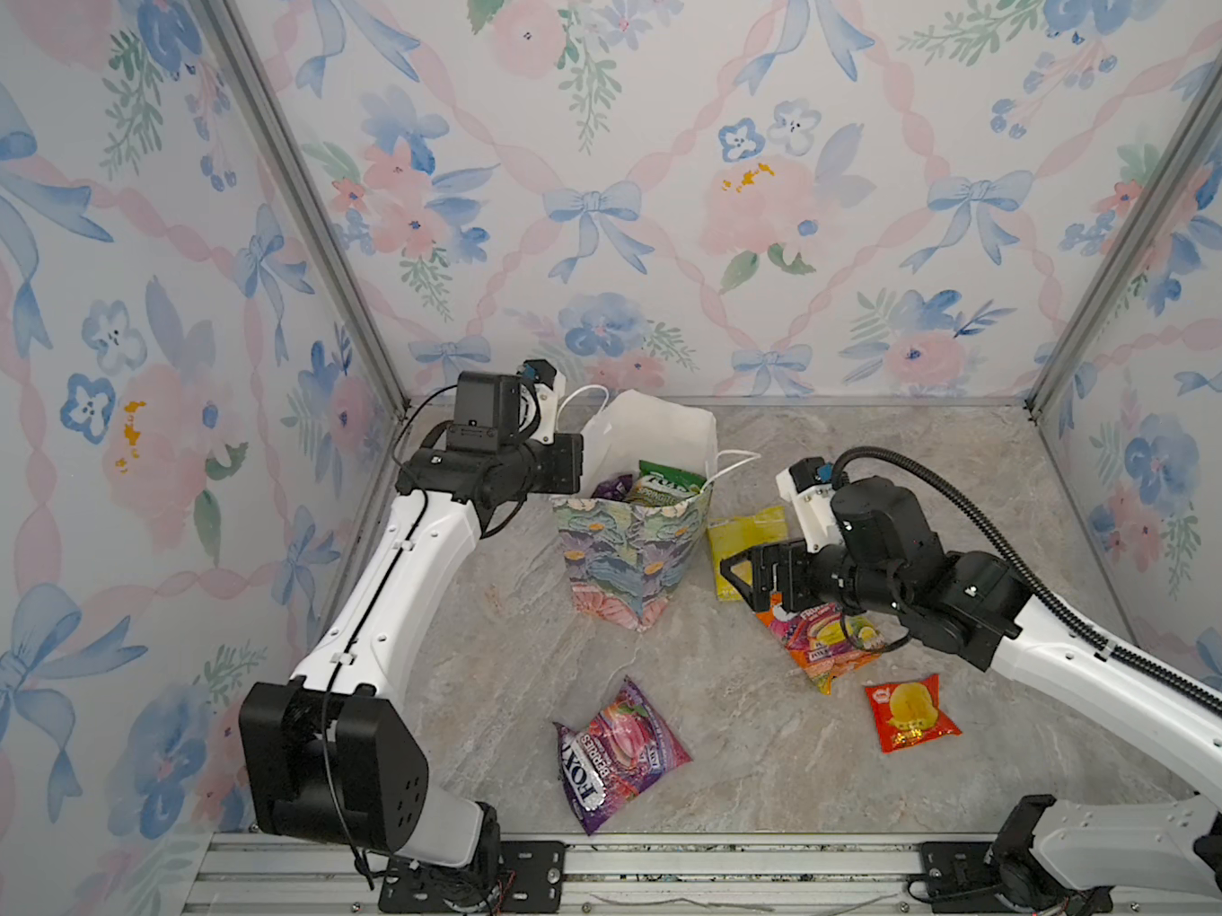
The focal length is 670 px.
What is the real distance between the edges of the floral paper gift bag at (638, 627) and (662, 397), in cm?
32.0
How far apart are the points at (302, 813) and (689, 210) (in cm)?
85.6
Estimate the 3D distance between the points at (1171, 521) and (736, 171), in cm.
78.3
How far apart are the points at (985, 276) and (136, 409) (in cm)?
112.4
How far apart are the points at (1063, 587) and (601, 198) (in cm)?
89.4
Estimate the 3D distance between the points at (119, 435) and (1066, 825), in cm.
95.7
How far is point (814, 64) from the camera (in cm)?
84.5
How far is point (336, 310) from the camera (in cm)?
106.5
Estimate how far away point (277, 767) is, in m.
0.424
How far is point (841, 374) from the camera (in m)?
1.222
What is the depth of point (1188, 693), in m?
0.448
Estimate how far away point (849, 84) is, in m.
0.859
